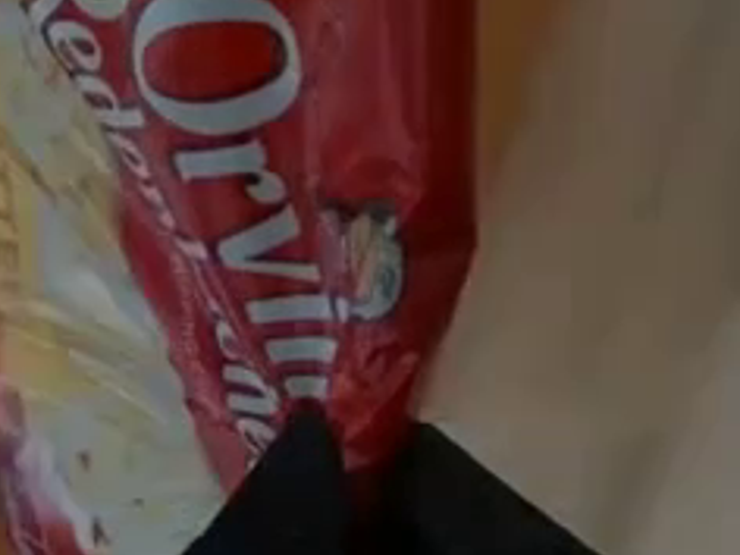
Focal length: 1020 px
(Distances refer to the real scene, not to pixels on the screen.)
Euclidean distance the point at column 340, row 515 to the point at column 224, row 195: 2 in
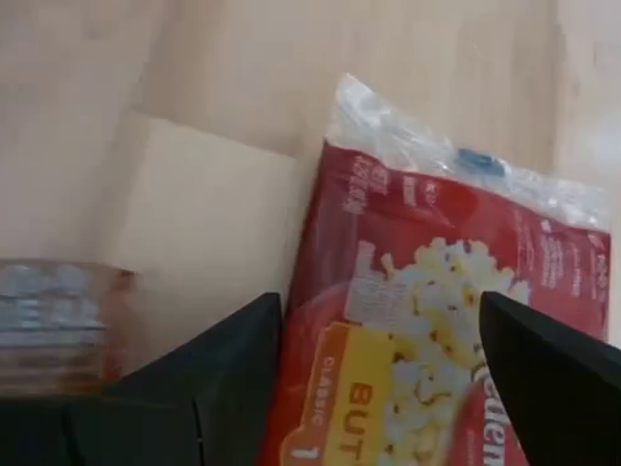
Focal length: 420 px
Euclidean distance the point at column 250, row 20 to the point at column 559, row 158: 5 in
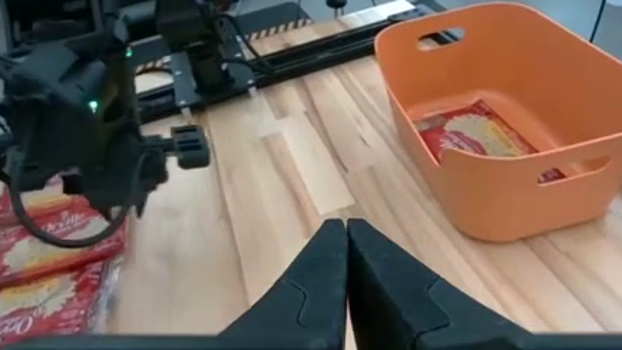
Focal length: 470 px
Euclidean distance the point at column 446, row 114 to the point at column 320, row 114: 7 in
